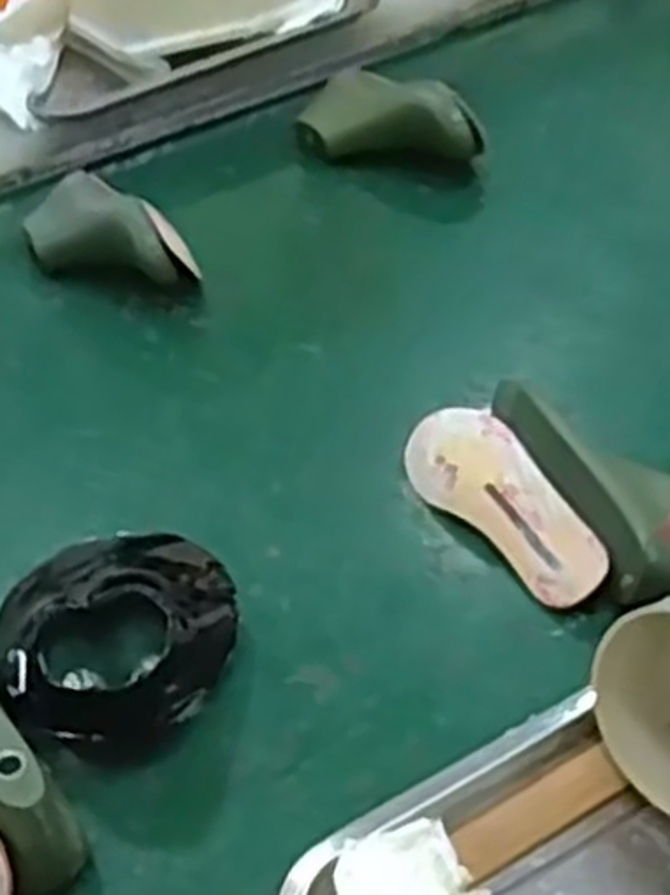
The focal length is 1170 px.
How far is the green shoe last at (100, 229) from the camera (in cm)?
95.7
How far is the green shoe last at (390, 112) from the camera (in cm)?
103.0
